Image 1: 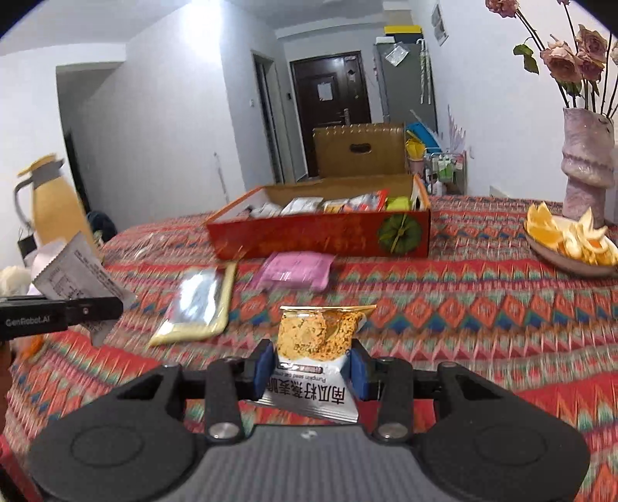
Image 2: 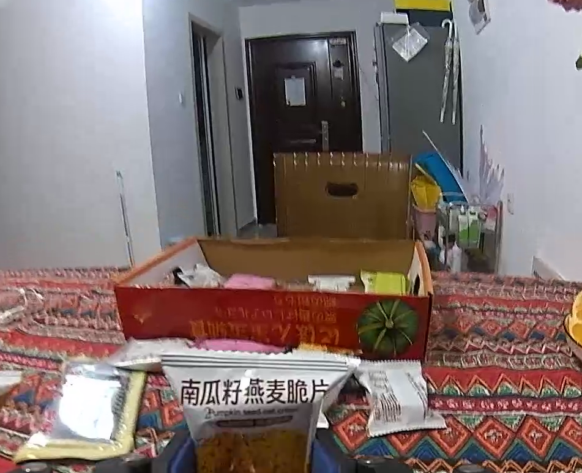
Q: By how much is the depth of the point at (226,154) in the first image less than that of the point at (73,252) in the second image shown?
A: 452 mm.
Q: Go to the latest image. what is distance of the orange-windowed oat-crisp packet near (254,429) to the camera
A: Approx. 122 mm.
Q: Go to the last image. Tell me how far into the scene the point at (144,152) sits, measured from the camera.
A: Approx. 2836 mm.
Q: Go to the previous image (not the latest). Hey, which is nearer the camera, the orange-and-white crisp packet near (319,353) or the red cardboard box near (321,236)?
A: The orange-and-white crisp packet.
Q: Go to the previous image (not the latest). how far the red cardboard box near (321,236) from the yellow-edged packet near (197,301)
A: Approx. 179 mm.
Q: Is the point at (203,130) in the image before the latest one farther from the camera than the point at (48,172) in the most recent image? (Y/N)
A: N.
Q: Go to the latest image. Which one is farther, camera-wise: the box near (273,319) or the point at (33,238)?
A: The point at (33,238).
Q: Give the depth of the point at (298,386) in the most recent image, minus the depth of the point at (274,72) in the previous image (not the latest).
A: -3238 mm.
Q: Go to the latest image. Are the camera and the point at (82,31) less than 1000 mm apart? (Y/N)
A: N.
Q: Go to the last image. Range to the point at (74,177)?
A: Approx. 2949 mm.
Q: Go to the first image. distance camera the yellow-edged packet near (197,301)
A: Approx. 332 mm.
